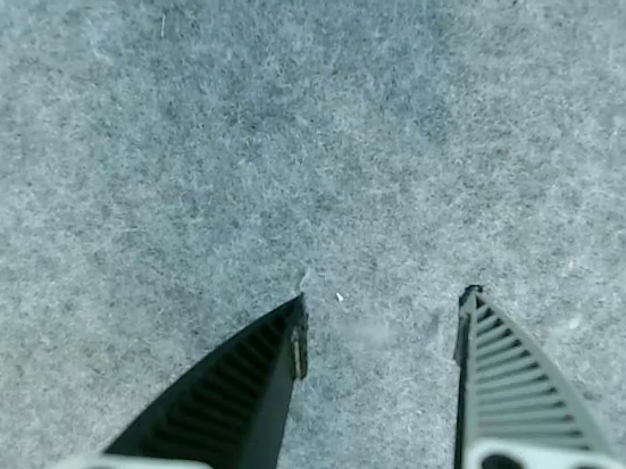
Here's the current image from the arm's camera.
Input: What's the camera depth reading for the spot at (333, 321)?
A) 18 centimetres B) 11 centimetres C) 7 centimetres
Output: A) 18 centimetres
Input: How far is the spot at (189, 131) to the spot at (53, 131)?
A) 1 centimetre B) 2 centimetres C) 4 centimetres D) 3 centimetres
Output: C) 4 centimetres
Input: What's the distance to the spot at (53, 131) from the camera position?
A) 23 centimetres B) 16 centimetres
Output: B) 16 centimetres
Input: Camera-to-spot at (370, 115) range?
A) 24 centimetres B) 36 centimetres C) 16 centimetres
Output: C) 16 centimetres
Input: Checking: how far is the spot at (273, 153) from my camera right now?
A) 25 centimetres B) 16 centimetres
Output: B) 16 centimetres
